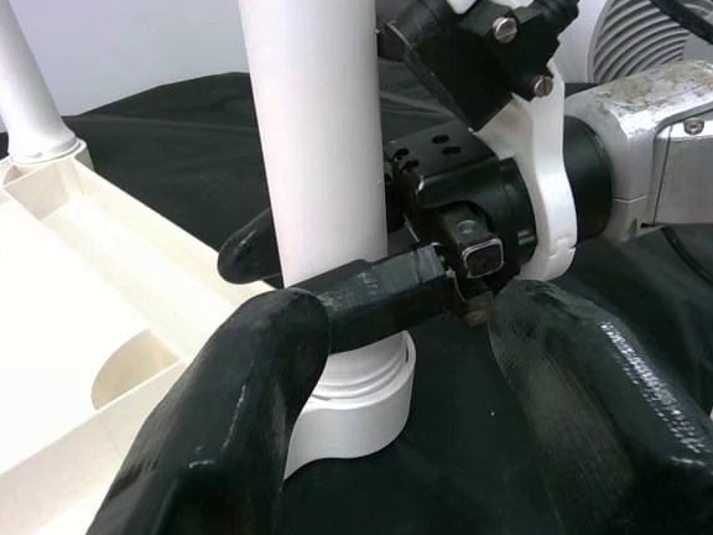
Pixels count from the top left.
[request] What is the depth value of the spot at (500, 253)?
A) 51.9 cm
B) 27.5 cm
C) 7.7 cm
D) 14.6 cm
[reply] D) 14.6 cm
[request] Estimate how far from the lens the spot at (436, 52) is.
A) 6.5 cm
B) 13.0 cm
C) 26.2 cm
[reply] B) 13.0 cm
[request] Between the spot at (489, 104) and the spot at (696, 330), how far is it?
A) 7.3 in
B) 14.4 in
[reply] A) 7.3 in
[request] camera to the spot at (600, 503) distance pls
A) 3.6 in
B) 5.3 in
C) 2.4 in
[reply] C) 2.4 in
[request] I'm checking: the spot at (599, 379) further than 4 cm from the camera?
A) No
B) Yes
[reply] B) Yes
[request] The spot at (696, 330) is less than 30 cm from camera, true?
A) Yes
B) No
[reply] A) Yes
